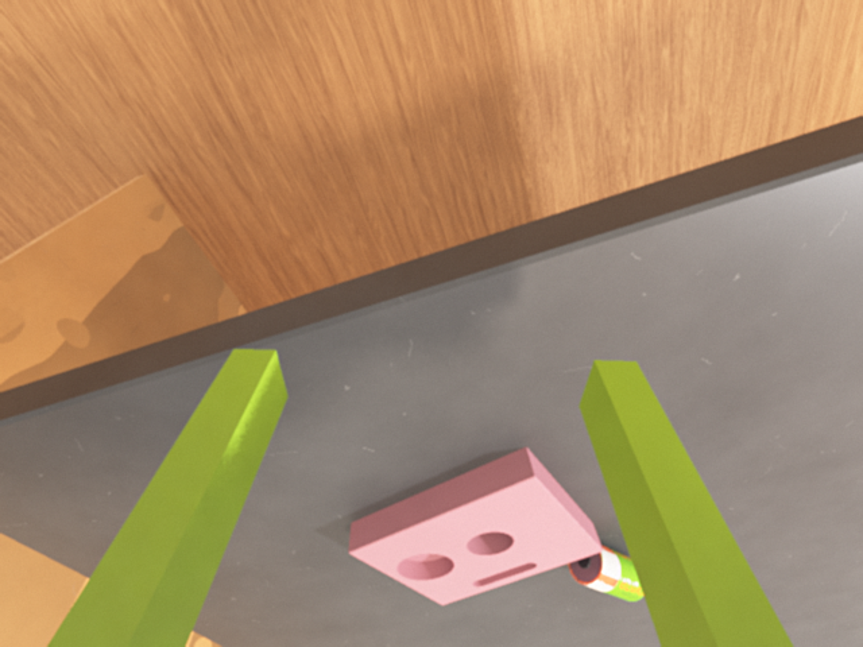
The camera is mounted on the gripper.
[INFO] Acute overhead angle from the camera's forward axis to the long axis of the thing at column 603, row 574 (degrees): 45 deg
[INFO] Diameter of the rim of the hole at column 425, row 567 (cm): 3.4 centimetres
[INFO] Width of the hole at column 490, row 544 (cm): 2.7 centimetres
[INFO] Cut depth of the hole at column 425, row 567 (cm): 1.1 centimetres
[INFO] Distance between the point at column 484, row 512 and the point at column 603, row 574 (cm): 10.4 centimetres
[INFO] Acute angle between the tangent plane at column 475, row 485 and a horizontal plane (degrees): 90 deg
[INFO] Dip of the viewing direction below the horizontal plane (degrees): 53 deg
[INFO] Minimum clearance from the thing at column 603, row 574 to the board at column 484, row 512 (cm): 1.2 centimetres
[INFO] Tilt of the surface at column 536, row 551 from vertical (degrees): 90 deg
